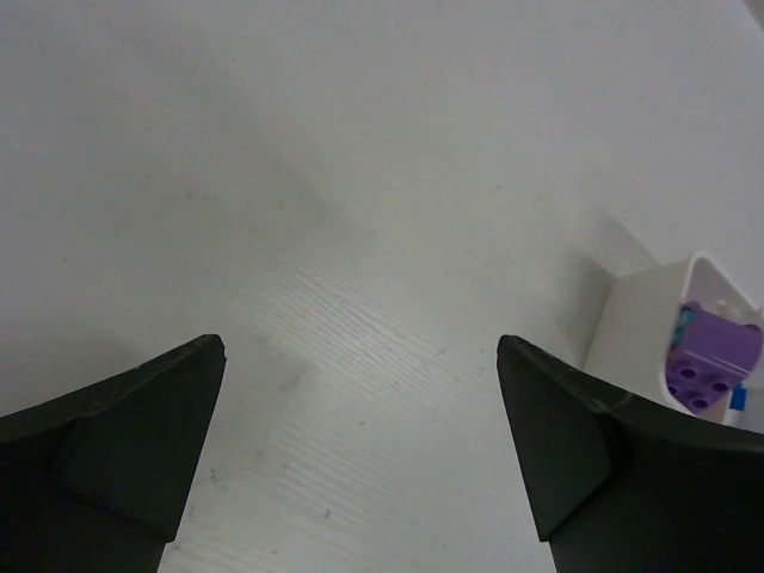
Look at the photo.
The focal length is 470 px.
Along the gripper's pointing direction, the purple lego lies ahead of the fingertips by forty-one millimetres.
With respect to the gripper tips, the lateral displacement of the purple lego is one hundred seventy-one millimetres to the right.
